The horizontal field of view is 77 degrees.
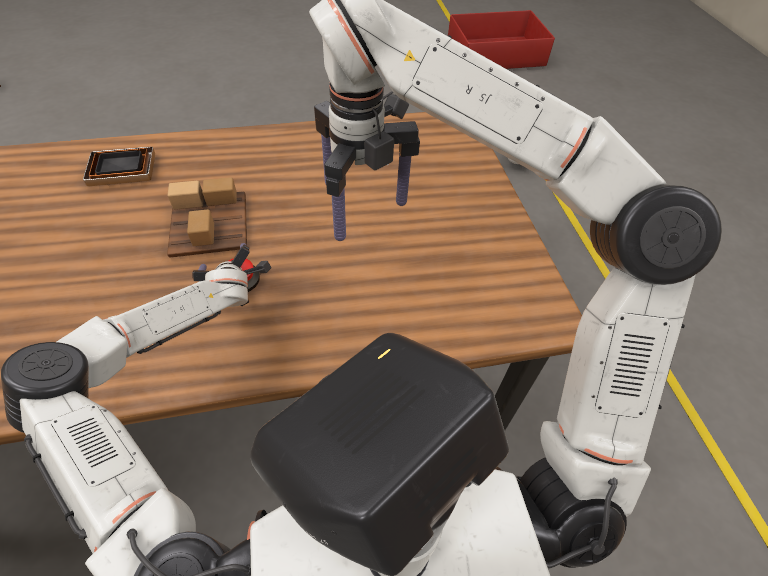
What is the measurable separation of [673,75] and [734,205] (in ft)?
5.021

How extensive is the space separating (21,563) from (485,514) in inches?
73.21

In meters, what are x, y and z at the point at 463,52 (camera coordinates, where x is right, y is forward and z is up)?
(0.080, 0.485, 0.238)

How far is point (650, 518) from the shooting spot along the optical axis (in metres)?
1.782

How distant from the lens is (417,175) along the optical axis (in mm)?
1633

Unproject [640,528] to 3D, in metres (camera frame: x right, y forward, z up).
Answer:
(0.939, 1.760, -0.880)

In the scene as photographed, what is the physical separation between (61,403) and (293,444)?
0.530 meters

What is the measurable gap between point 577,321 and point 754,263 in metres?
1.990

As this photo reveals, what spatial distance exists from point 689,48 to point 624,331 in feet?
15.624

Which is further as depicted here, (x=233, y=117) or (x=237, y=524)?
(x=233, y=117)

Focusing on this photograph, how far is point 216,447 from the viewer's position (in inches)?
74.53

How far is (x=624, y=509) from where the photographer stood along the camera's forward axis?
23.37 inches

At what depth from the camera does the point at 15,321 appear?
4.023 feet

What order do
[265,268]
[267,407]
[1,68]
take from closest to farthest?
[265,268] < [267,407] < [1,68]

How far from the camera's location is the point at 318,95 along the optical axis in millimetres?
3475

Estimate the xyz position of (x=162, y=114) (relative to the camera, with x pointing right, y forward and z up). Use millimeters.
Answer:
(-1505, 3268, 1179)

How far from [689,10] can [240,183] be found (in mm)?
5088

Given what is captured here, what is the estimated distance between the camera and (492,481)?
1.842 ft

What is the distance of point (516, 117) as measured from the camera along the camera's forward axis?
49.6 centimetres

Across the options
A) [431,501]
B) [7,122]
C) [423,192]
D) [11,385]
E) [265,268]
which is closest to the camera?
[431,501]

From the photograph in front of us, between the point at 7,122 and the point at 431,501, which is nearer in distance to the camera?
the point at 431,501

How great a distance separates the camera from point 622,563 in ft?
5.539

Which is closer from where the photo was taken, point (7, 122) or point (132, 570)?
point (132, 570)
